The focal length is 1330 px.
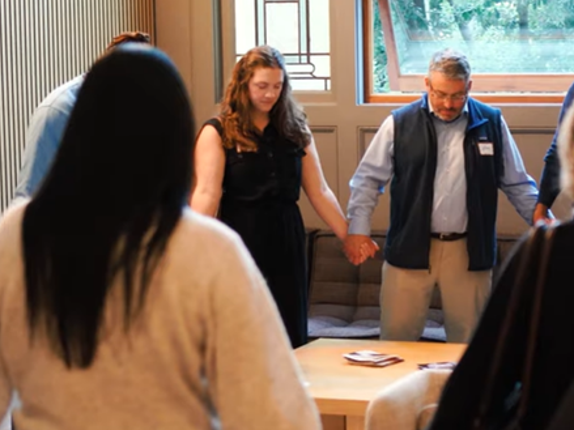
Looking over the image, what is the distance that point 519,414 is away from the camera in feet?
6.11

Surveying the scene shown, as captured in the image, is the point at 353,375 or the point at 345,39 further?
the point at 345,39

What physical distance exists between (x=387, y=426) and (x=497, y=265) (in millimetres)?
3948

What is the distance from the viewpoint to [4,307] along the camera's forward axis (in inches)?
75.7

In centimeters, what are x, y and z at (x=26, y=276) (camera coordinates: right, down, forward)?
(-36, 9, 189)

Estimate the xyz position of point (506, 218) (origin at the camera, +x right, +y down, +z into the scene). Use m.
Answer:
(1.20, 0.02, 7.20)

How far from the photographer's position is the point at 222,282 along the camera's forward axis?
1.85 metres

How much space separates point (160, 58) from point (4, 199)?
15.2 ft

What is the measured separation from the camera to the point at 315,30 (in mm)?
7565

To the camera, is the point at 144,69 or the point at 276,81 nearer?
the point at 144,69

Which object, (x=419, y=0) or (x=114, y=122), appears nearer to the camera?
(x=114, y=122)

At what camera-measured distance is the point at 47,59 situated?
6767 millimetres

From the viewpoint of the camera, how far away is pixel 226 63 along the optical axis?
7.70 meters

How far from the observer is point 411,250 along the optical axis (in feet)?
17.7

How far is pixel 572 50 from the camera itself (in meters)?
7.34

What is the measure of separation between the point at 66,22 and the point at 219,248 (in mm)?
5283

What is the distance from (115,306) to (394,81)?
232 inches

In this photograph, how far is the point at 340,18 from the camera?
745 centimetres

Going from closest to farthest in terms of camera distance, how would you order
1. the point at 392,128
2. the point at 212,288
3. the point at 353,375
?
the point at 212,288
the point at 353,375
the point at 392,128

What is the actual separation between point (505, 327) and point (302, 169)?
10.7 ft

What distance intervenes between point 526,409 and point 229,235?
1.60 ft

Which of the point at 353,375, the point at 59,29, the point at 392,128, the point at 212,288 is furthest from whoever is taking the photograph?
the point at 59,29

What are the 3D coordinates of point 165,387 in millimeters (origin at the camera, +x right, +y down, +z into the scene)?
(-169, 241, 1875)
